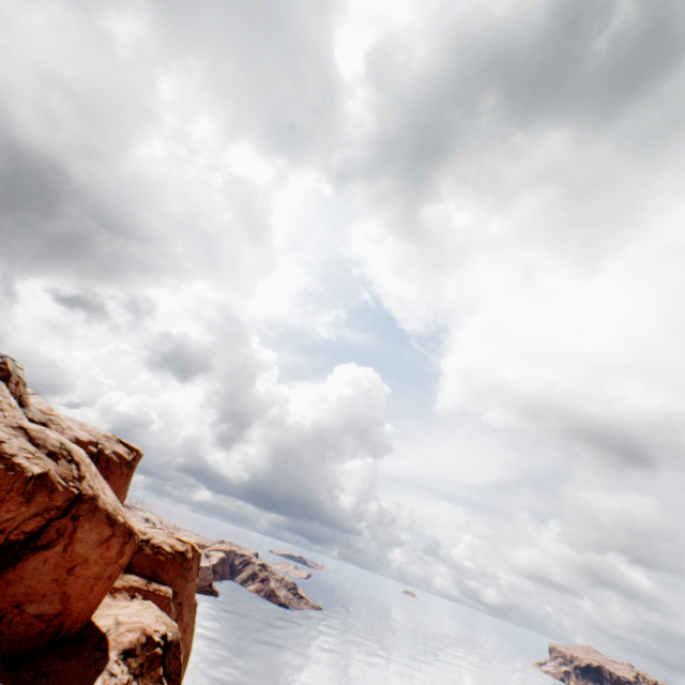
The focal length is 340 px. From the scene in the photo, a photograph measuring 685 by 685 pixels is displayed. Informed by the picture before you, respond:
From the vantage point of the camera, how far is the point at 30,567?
23062 mm

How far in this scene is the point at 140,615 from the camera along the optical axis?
28734mm

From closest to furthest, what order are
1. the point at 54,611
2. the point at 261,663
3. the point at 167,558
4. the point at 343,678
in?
the point at 54,611 < the point at 167,558 < the point at 261,663 < the point at 343,678

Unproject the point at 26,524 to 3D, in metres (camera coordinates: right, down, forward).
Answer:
(-20.50, 11.83, 22.20)

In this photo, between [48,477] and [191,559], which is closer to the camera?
[48,477]

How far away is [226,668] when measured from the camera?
209 feet

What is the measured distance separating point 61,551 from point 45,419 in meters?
11.7

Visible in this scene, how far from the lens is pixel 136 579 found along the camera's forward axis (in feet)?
130

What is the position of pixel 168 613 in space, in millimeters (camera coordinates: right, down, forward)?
(-20233, 31564, 39844)

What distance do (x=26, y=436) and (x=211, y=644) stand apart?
7304cm

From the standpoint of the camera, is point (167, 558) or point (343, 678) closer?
point (167, 558)

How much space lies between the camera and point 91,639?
1003 inches

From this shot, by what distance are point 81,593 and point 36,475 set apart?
10.1 metres

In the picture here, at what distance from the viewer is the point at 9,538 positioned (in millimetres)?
21406

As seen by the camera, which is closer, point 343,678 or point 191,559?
point 191,559

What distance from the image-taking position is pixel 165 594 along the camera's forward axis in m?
40.3

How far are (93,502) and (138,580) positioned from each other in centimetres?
2019

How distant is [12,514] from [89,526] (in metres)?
6.24

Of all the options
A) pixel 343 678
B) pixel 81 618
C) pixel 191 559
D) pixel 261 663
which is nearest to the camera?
pixel 81 618

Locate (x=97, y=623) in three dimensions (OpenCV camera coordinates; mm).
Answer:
(-19514, 22418, 27328)

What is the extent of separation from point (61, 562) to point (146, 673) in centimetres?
1019

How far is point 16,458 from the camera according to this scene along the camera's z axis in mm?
22234

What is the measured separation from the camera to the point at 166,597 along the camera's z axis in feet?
131
